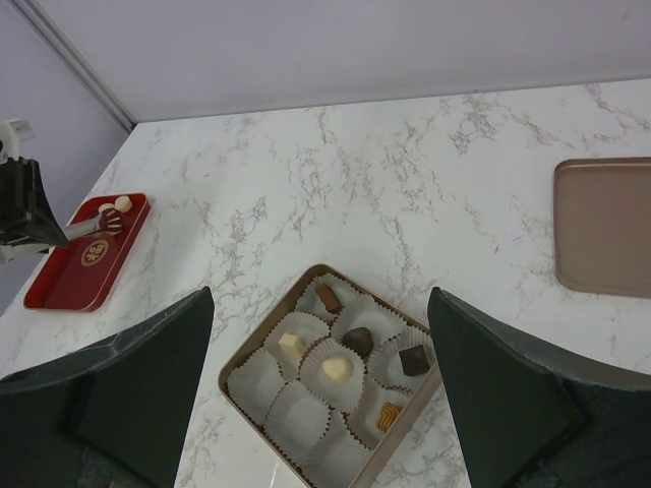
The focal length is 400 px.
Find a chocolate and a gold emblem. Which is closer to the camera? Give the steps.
Chocolate: at (414, 361), depth ≈ 41.3 cm
Gold emblem: at (96, 251), depth ≈ 70.5 cm
Depths: 41.3 < 70.5
Closer: chocolate
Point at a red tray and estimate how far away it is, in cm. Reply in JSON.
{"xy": [77, 275], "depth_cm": 68.5}
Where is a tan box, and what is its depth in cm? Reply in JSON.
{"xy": [392, 439], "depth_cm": 36.4}
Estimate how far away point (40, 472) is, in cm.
6.3
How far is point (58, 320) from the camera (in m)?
0.641
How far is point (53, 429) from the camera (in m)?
0.063
